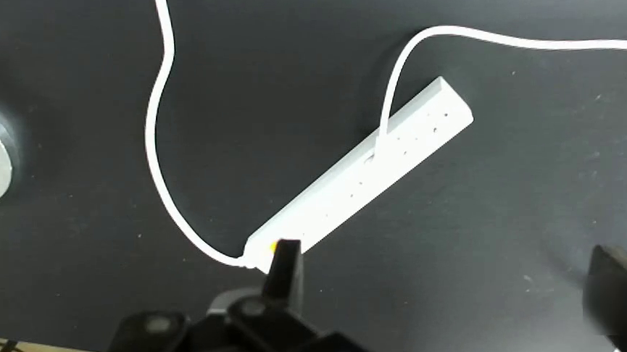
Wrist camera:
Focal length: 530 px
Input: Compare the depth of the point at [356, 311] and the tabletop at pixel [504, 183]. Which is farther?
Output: The point at [356, 311]
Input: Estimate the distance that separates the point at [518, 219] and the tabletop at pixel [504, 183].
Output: 6.0 cm
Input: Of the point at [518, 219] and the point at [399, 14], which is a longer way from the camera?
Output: The point at [518, 219]
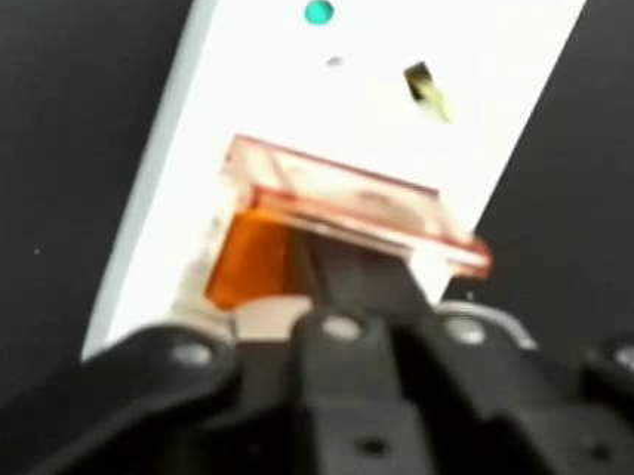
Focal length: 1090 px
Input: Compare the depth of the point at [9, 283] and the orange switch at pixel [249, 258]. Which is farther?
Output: The point at [9, 283]
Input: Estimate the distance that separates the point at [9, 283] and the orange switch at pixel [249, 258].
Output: 6.8 cm
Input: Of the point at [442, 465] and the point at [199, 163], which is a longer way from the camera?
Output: The point at [199, 163]
